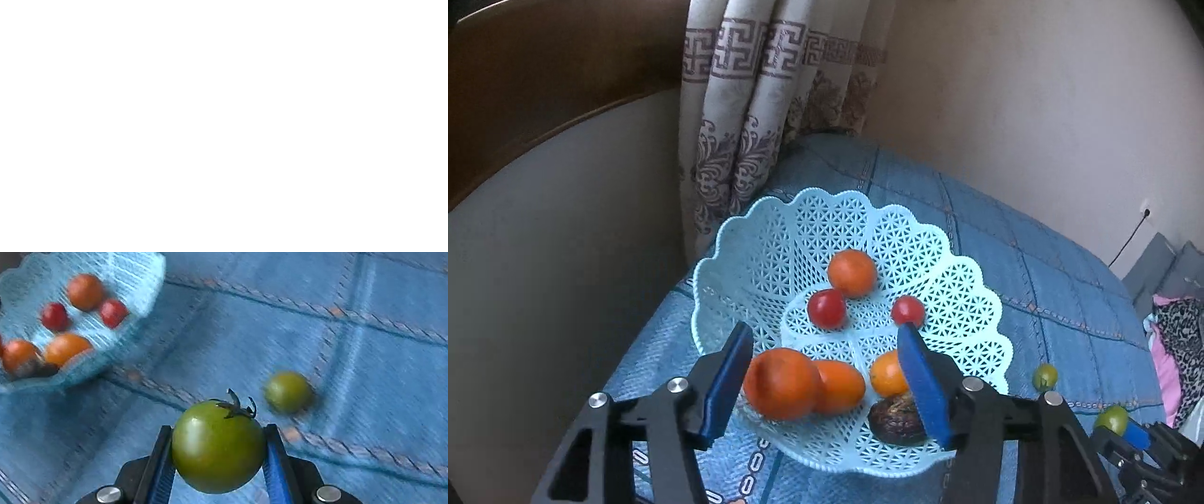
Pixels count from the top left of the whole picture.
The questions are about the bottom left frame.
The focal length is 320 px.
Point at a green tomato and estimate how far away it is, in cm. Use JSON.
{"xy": [219, 447], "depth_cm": 10.1}
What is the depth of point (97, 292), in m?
0.30
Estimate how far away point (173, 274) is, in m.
0.34
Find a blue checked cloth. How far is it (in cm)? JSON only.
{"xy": [402, 343], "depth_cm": 23.9}
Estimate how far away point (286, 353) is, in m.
0.25
